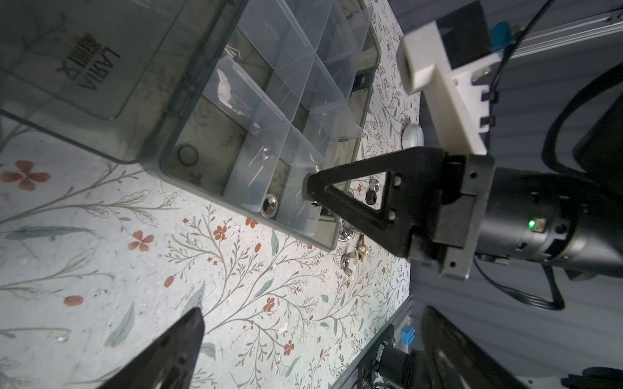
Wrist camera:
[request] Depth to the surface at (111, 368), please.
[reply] 14.2cm
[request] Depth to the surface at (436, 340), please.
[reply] 8.3cm
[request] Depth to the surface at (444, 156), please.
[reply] 13.2cm
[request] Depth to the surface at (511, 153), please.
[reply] 61.9cm
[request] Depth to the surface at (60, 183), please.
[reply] 12.1cm
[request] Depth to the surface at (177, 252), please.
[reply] 17.0cm
